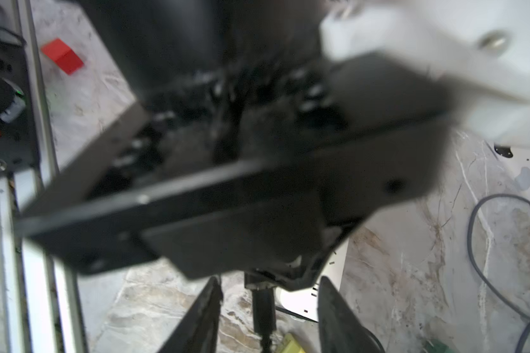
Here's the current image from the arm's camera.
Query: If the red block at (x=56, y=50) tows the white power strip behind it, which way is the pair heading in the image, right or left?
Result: left
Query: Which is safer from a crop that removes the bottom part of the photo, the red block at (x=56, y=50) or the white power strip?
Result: the red block
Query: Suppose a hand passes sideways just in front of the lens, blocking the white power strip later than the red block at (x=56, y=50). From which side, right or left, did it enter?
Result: left
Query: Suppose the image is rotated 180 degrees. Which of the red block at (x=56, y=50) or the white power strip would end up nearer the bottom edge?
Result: the red block
